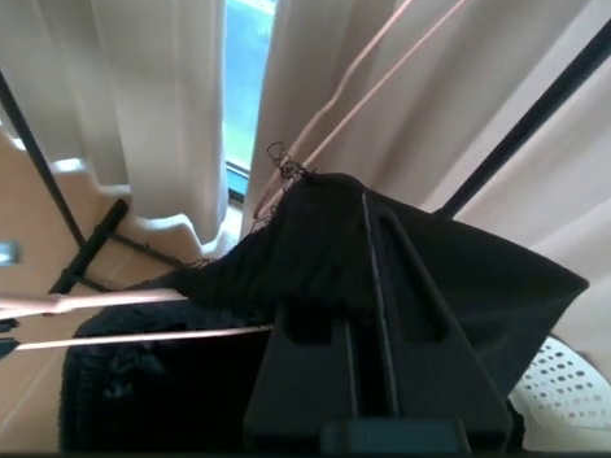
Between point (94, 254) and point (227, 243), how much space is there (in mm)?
396

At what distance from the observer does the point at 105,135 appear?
3.697 ft

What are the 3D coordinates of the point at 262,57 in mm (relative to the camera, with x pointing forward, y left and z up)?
(728, 76, 301)

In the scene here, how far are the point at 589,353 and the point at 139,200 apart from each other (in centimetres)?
134.2

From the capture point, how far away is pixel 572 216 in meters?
0.70

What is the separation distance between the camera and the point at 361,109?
72.1 centimetres

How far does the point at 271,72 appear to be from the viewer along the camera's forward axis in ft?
2.20

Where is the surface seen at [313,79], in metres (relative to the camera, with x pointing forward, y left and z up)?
(0.707, -0.013, 0.255)

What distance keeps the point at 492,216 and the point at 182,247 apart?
3.047 ft

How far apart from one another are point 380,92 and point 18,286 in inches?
44.27

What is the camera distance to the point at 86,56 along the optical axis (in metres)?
0.89

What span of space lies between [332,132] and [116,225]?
846mm

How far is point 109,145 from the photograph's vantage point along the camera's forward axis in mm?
1170

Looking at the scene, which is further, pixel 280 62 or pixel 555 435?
pixel 555 435

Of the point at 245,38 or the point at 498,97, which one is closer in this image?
the point at 498,97

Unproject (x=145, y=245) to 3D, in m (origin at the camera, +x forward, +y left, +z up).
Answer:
(1.310, 0.500, -0.052)

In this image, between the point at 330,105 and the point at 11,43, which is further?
the point at 11,43

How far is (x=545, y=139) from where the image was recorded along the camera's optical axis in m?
0.62

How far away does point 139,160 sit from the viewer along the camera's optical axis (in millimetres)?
1095

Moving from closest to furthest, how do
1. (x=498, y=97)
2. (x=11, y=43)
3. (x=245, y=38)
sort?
1. (x=498, y=97)
2. (x=245, y=38)
3. (x=11, y=43)

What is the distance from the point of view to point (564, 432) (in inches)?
44.71

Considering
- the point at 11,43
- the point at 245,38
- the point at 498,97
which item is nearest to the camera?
the point at 498,97

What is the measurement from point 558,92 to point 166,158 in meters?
0.96
